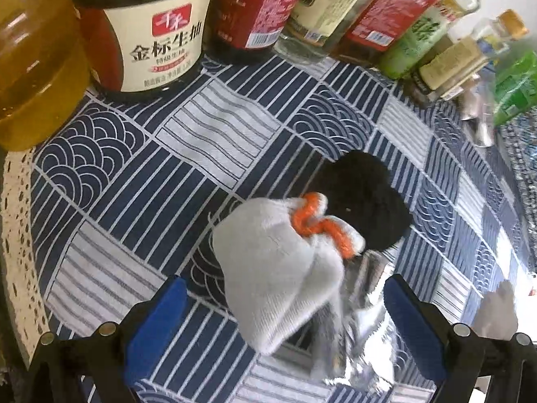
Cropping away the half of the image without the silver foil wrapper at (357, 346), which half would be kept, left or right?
right
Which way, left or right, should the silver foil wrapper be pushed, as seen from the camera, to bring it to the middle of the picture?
left
